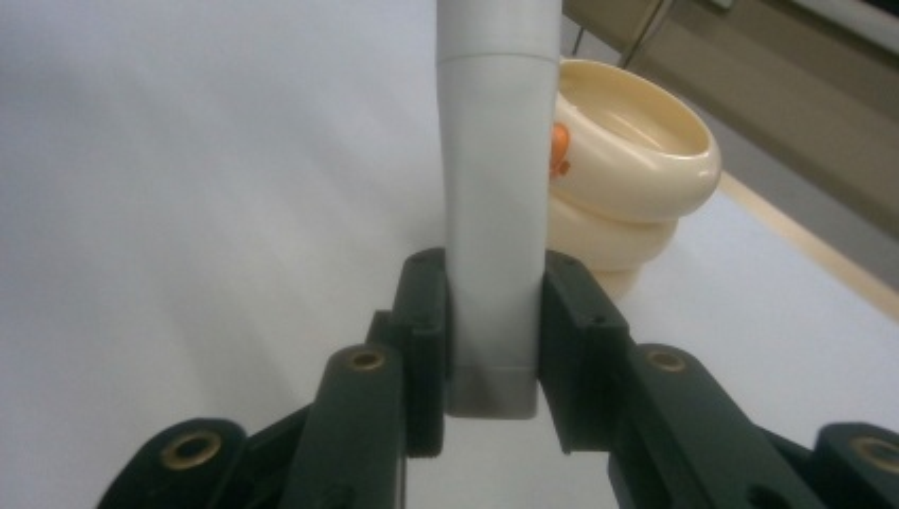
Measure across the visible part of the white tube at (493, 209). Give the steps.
Physical size ≈ 1.9 cm
Edges: (446, 209), (545, 209)
Size in pixels = 545 − 446 = 99 px
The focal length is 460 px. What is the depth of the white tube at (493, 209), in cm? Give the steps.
Distance from the camera = focal length × physical size / size in pixels = 460 × 1.9 / 99 = 8.8 cm
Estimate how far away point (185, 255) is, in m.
0.21
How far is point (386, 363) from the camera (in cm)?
6.9
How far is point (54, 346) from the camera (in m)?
0.17
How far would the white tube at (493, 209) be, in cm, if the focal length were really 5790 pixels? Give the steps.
Distance from the camera = focal length × physical size / size in pixels = 5790 × 1.9 / 99 = 111.1 cm
